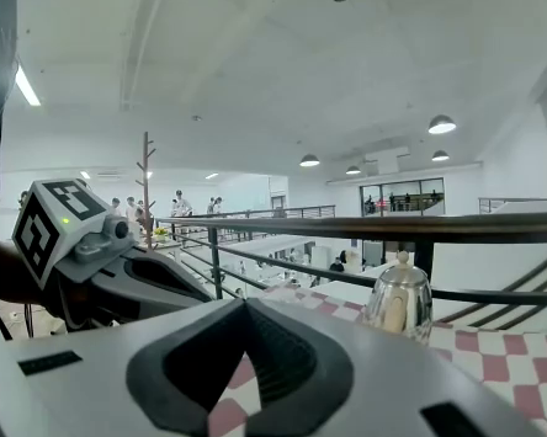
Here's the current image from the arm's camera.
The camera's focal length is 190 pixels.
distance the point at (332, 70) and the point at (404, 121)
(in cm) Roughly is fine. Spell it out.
Two hundred seventy-nine centimetres
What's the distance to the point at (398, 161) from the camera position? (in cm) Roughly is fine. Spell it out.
Five hundred fifty-seven centimetres
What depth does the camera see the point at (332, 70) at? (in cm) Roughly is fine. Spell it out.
Two hundred ninety-two centimetres
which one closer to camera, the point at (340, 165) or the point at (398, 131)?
The point at (398, 131)
